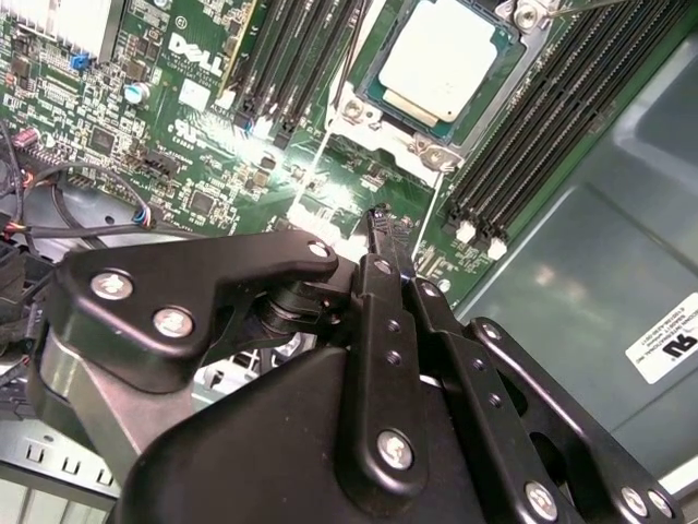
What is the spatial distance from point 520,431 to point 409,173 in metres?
0.164

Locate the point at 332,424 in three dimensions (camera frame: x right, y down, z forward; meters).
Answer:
(-0.003, 0.027, 0.071)

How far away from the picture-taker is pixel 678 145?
0.174 metres

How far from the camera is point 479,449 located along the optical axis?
0.250ft

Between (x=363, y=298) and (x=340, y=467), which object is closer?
(x=340, y=467)

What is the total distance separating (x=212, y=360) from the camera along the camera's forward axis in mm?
98

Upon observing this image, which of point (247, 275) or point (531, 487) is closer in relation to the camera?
point (531, 487)

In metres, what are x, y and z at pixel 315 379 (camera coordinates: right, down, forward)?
(-0.006, 0.022, 0.079)

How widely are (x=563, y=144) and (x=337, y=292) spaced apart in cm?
16.1

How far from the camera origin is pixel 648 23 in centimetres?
18.6

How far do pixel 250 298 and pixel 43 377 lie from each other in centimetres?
4.2

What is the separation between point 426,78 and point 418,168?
0.137 feet

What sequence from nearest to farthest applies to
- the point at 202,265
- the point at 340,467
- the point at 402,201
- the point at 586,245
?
the point at 340,467, the point at 202,265, the point at 586,245, the point at 402,201

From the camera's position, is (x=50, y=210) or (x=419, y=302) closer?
(x=419, y=302)

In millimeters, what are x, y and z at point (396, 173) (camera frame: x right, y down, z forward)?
(26, -45, 227)

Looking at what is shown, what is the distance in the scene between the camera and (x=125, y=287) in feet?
0.237

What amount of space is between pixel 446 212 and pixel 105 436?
192 millimetres

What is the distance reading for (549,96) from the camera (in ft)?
0.666

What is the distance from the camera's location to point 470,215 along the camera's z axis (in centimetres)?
22.8

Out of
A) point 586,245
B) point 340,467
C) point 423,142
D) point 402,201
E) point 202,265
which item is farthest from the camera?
point 402,201

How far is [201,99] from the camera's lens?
21.2 centimetres

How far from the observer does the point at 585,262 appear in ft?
0.620

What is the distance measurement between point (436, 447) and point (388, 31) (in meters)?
0.178
